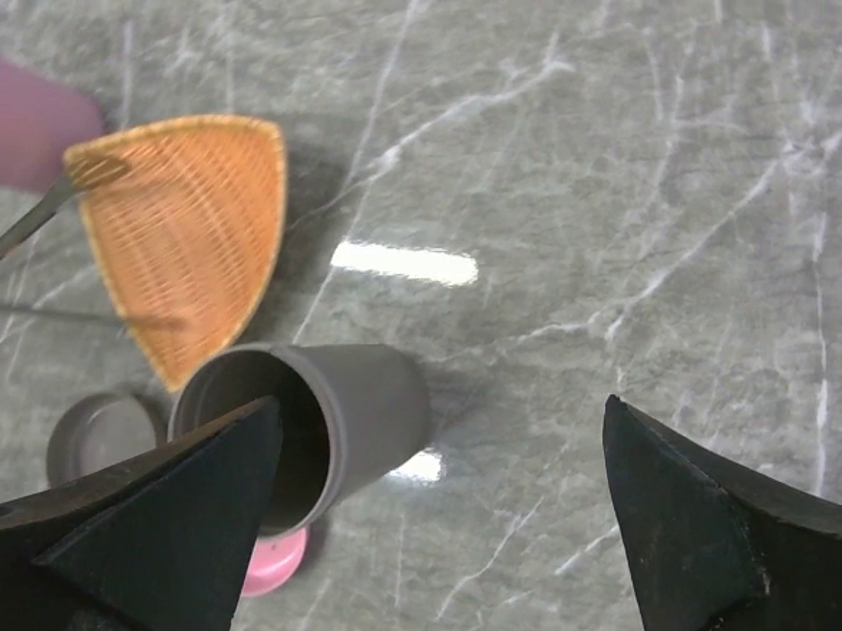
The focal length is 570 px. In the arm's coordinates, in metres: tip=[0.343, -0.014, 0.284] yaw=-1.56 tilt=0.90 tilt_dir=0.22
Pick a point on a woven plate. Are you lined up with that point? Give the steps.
Woven plate: pixel (184, 230)
Going straight down, the gripper lands at: (552, 366)
Error right in the image ~ -0.314 m
Error up in the image ~ 0.115 m
Image right, in the arm's axes = (cos(yaw), sin(yaw)) = (cos(-1.56), sin(-1.56)) = (0.011, -1.000)
Image up, in the arm's axes = (-sin(yaw), cos(yaw)) = (1.000, 0.011)
Move = error right * image right + error up * image up = -0.314 * (0.011, -1.000) + 0.115 * (1.000, 0.011) = (0.112, 0.315) m
Target = tip + move = (0.343, -0.014) + (0.112, 0.315) = (0.455, 0.301) m
Length of the move = sqrt(0.112**2 + 0.315**2) = 0.334 m
Lined up (within 0.02 m)? 0.334 >= 0.02, so no
